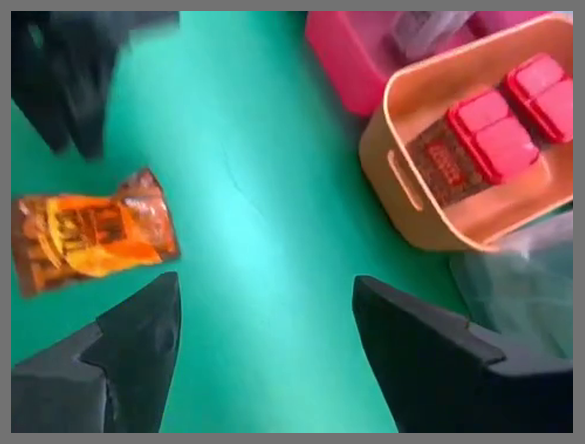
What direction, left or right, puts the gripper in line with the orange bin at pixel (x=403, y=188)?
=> right
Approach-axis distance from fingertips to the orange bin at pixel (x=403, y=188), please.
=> 18.2 cm
